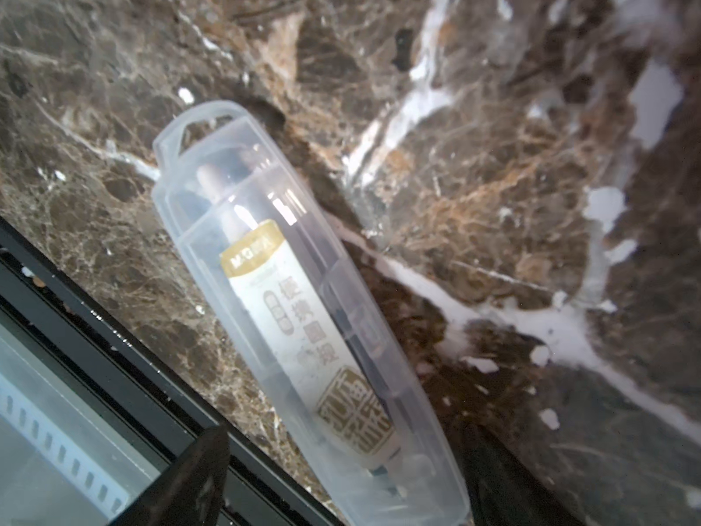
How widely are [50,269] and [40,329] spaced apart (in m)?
0.036

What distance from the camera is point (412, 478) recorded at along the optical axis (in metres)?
0.084

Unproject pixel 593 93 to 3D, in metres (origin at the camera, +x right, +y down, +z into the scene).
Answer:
(0.053, -0.034, 0.067)

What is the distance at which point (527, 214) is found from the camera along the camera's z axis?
76 mm

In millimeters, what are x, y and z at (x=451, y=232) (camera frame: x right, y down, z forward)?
(28, -7, 82)

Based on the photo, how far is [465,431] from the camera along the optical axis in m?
0.087

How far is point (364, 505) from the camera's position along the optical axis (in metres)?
0.090

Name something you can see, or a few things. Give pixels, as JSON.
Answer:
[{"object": "clear plastic case", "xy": [303, 319]}]

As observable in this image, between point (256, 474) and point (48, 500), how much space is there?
0.178m

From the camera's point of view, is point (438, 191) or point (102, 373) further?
point (102, 373)

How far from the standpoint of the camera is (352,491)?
0.295ft

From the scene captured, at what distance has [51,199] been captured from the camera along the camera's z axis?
0.122 metres

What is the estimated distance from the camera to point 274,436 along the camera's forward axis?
120 millimetres

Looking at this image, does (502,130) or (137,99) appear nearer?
(502,130)

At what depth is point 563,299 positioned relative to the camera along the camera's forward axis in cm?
7.8

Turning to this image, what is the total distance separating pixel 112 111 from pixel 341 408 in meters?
0.122

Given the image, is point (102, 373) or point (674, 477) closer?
point (674, 477)

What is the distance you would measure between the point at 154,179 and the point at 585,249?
135 millimetres
